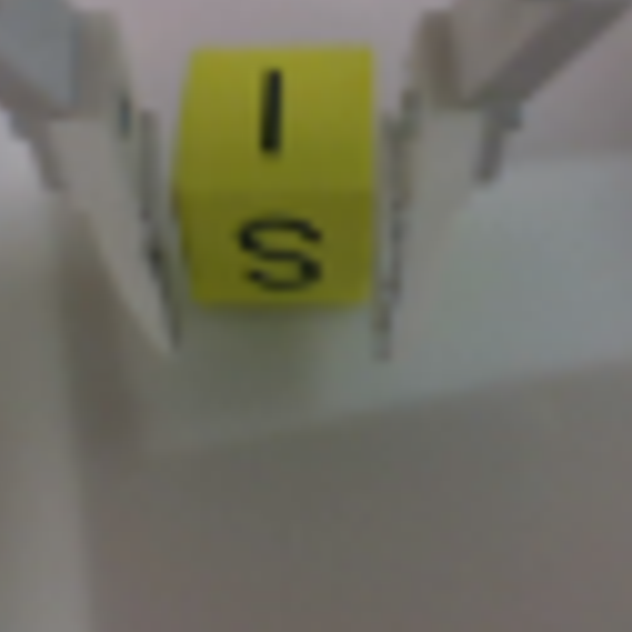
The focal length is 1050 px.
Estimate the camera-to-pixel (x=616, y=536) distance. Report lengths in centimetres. 17.5
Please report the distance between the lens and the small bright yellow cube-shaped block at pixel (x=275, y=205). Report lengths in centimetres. 17.2
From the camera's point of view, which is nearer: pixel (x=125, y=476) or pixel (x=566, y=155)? pixel (x=125, y=476)
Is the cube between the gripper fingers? Yes
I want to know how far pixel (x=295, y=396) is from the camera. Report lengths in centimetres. 18.6
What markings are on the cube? Black letters, I and S
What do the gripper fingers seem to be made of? Probably plastic
